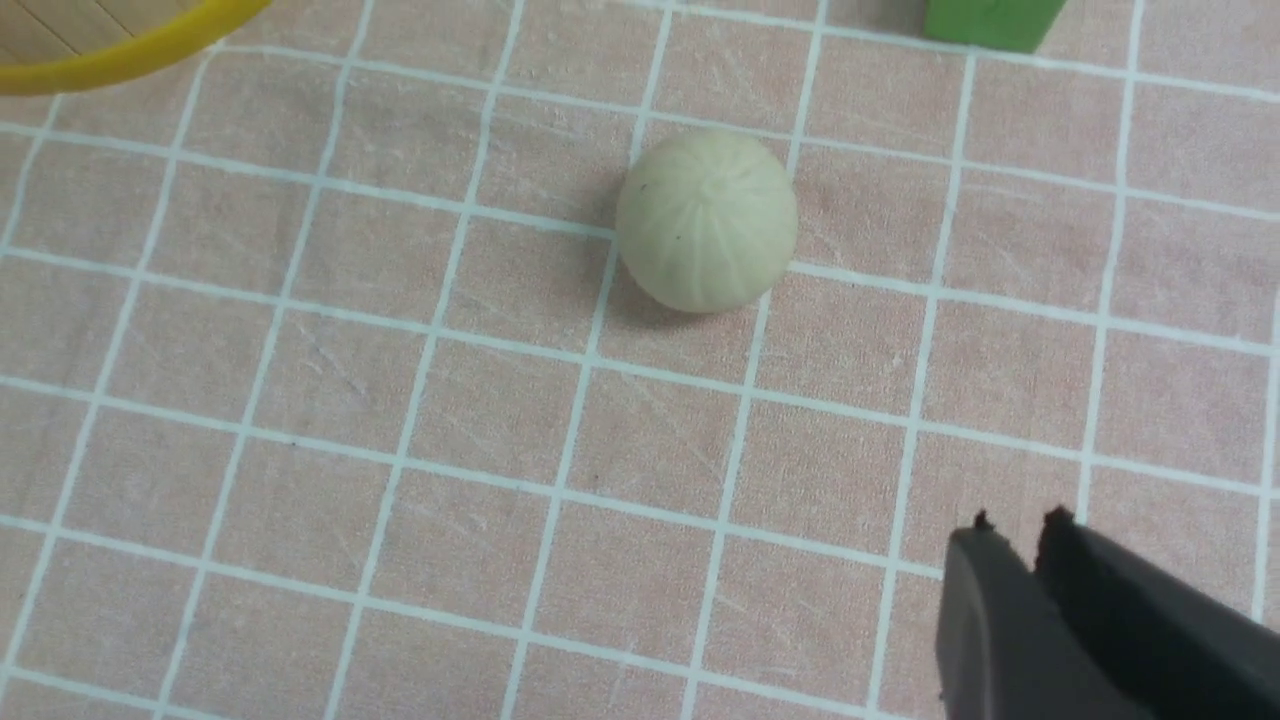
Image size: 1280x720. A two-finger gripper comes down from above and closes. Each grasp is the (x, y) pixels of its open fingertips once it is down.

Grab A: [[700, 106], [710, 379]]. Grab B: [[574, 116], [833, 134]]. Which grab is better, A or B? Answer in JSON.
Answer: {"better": "A", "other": "slips"}

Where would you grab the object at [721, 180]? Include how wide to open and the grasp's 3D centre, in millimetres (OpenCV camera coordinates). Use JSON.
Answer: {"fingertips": [[584, 247], [832, 229]], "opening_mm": 76, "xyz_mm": [15, -42, 277]}

